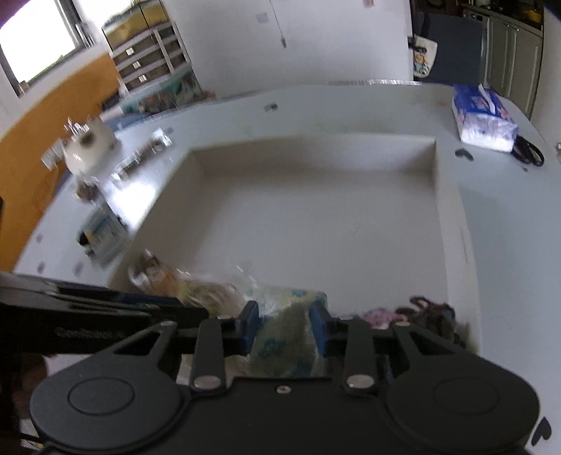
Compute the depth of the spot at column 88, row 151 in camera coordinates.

21.4 inches

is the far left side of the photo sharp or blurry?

blurry

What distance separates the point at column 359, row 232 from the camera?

9.8 inches

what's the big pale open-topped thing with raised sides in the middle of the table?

a shallow bin or tray

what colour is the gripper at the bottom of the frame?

The gripper is black.

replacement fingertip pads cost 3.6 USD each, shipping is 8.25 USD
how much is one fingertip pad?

3.6 USD

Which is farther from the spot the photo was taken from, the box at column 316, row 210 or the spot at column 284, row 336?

The box

